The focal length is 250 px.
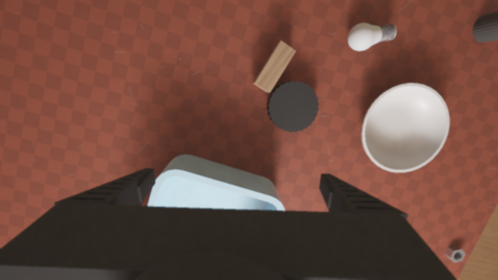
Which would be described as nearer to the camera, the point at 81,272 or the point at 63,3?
the point at 81,272

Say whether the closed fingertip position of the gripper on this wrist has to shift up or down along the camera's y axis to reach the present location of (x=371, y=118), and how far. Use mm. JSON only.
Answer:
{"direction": "up", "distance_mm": 51}

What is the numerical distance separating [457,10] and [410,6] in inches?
2.35

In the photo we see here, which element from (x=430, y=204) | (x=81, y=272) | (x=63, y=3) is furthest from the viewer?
(x=430, y=204)

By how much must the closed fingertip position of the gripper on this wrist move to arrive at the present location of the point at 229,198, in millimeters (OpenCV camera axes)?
(-17, 50, 154)

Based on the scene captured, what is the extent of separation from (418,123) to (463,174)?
4.20 inches

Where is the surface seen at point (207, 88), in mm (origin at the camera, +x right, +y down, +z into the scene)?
(-48, -60, 291)

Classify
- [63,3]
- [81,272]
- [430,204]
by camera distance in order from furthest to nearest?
1. [430,204]
2. [63,3]
3. [81,272]

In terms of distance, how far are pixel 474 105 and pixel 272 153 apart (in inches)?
10.42

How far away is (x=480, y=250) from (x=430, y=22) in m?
1.88

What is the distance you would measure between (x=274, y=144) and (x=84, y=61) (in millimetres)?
234

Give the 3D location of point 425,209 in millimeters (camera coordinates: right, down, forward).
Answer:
(245, 96, 344)

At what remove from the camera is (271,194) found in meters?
0.27

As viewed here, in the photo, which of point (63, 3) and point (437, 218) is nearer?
point (63, 3)

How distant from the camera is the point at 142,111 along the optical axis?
0.29 metres

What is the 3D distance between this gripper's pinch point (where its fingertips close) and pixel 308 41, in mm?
201

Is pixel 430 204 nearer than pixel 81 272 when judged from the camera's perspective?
No

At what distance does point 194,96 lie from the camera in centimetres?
29.1

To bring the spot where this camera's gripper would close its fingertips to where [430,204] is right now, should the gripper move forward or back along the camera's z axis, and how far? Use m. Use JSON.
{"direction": "forward", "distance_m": 0.179}

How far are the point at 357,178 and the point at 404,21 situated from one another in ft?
0.64

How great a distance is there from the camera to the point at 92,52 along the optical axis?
274 mm

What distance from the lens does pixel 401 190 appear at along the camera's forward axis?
0.34 meters

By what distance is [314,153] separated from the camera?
31.6 cm

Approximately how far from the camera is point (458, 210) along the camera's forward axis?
0.35 m

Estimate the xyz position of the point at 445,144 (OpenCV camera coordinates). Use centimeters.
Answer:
(25.7, 0.6, 32.6)

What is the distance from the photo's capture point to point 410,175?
33.2 centimetres

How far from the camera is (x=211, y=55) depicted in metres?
0.28
